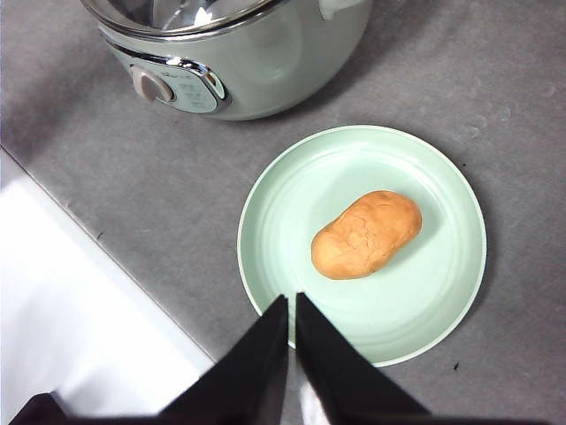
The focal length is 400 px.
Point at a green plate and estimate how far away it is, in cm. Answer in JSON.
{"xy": [442, 177], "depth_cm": 33.3}
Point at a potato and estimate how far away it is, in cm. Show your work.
Location: (367, 234)
Opposite edges: (321, 273), (410, 199)
Size in pixels = √((410 − 321)² + (273 − 199)²) = 116 px
Real size ≈ 8.9 cm
Depth = focal length × real size / size in pixels = 400 × 8.9 / 116 = 30.7 cm
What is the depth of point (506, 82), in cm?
36.0
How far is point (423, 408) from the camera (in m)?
0.07
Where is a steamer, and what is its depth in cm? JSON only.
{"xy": [266, 72], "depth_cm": 32.0}
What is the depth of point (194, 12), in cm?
41.7
